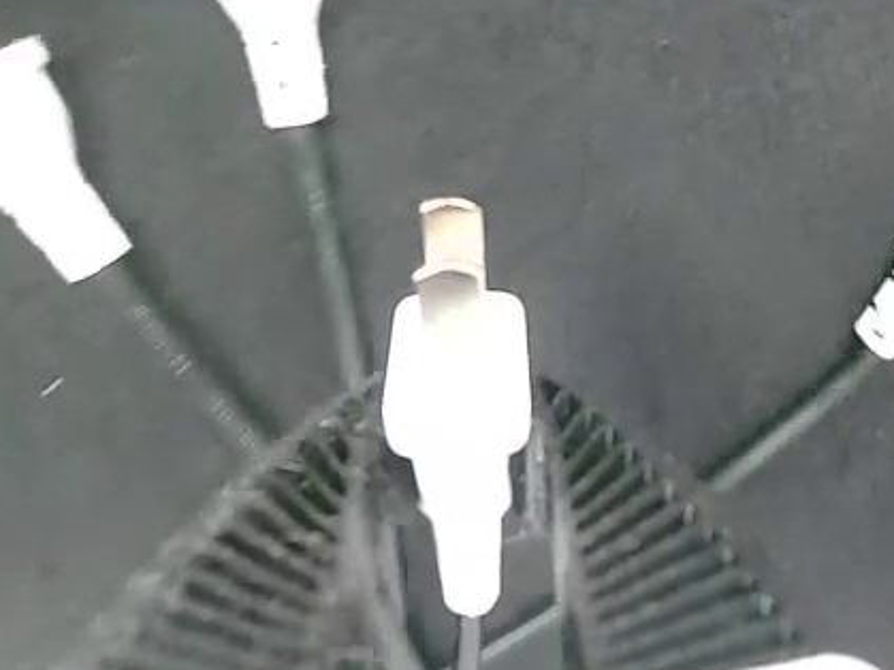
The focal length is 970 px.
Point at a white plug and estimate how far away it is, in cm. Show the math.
Position in the image: (442, 338)
Edge pixels: (382, 408), (530, 408)
Apparent span = 530 - 382 = 148 px
Physical span ≈ 1.8 cm
Depth = focal length · physical span / apparent span = 970 · 1.8 / 148 = 11.8 cm
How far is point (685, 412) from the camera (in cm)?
20.7
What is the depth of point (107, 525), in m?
0.193
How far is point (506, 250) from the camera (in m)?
0.189
